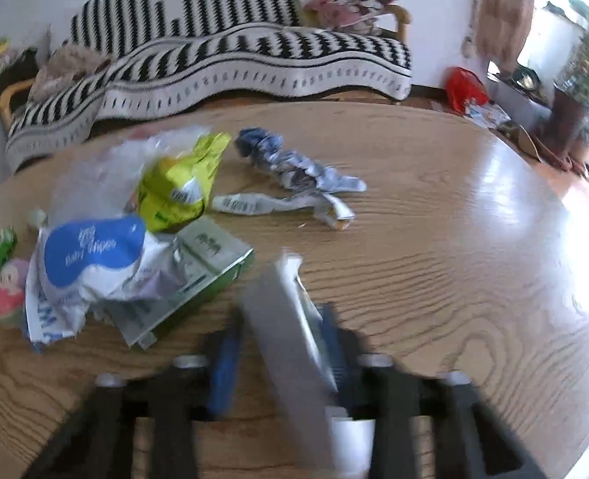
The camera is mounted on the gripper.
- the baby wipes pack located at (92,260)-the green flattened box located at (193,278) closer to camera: The baby wipes pack
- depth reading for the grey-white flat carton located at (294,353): 10.5 cm
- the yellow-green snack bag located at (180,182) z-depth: 16.2 cm
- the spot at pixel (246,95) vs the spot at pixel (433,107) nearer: The spot at pixel (246,95)
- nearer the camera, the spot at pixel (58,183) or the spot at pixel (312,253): The spot at pixel (312,253)
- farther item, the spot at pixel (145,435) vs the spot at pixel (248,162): The spot at pixel (248,162)
